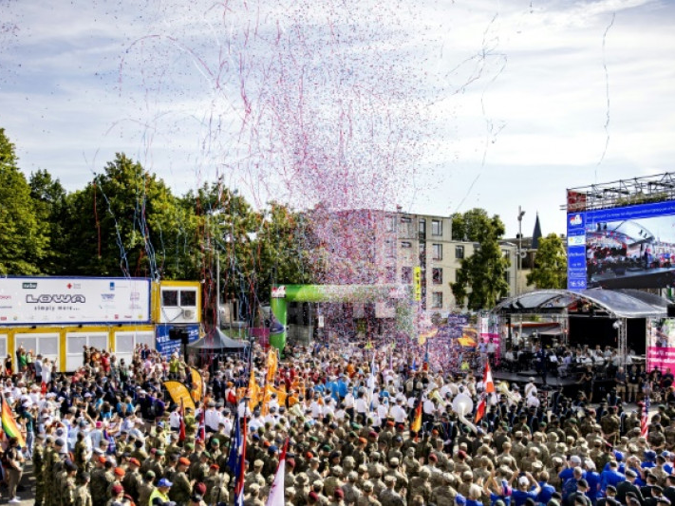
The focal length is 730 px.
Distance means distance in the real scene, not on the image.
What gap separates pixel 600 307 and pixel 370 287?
12801 millimetres

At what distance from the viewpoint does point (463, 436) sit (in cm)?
1576

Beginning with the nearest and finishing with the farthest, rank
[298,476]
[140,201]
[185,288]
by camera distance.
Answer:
[298,476] → [185,288] → [140,201]

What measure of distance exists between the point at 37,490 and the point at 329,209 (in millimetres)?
23248

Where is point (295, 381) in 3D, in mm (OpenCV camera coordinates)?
(-1263, 3867, 21902)

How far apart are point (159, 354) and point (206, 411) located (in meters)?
13.9

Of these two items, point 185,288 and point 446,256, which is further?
point 446,256

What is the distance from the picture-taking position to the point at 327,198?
32.4 m

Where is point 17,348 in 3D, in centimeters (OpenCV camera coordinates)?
(-1243, 373, 2800)

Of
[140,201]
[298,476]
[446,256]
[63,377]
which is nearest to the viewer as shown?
[298,476]

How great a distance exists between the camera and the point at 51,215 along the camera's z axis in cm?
5001

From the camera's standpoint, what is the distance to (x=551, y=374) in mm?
30802

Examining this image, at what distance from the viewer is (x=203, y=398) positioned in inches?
746

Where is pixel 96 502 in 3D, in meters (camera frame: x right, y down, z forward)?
(-3.89, 4.02, 11.64)

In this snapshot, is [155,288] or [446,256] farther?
[446,256]

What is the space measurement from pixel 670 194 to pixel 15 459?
27.0 meters

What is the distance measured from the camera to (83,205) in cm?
4443

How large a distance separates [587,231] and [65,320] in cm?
2346

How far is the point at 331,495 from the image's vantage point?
1120 cm

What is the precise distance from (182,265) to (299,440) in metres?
30.7

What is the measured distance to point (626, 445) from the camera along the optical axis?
13660 mm

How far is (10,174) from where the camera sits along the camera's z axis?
37.7 meters

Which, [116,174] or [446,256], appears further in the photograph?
[446,256]
